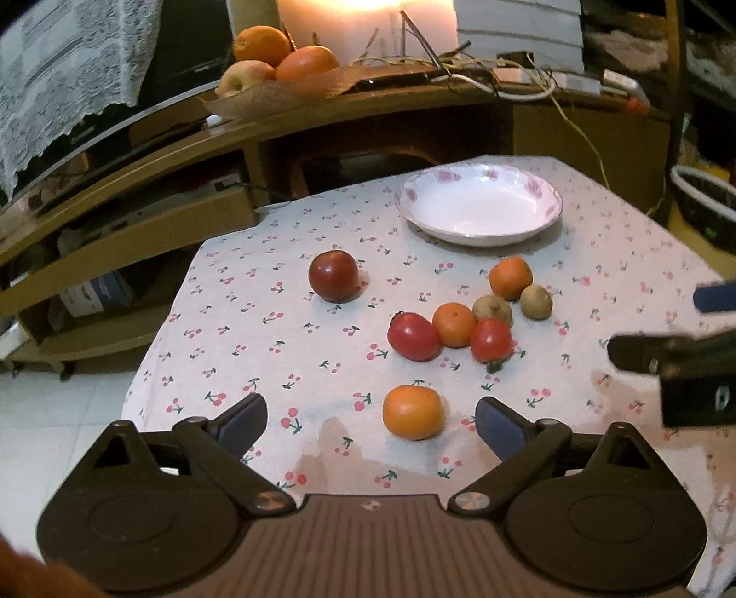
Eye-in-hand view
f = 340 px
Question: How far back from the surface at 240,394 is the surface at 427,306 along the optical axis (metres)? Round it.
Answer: Around 0.05 m deeper.

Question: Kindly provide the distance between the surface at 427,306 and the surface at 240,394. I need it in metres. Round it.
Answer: 0.16 m or so.

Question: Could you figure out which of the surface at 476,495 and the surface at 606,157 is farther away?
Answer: I think the surface at 606,157.

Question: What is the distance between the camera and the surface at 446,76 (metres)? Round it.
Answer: 0.46 m, roughly.

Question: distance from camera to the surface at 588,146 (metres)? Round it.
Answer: 0.47 m, roughly.

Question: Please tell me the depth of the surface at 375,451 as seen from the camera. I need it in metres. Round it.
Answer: Close to 0.19 m.

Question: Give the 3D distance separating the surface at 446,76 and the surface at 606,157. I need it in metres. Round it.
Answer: Somewhere around 0.33 m.

